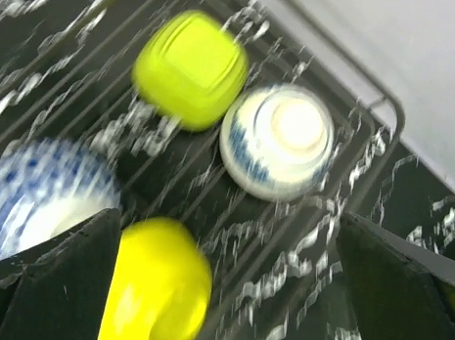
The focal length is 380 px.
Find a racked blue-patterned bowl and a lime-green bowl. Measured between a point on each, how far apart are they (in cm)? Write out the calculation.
Racked blue-patterned bowl: at (277, 135), depth ≈ 35.2 cm
Lime-green bowl: at (190, 71), depth ≈ 34.4 cm
Difference in the image plane ≈ 9.7 cm
Depth difference = 35.2 - 34.4 = 0.8 cm
Distance = √(difference in the image plane² + depth difference²) = √(9.7² + 0.8²) = 9.7 cm
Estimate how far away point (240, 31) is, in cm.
43.9
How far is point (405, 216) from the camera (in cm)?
45.6
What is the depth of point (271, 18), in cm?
45.1
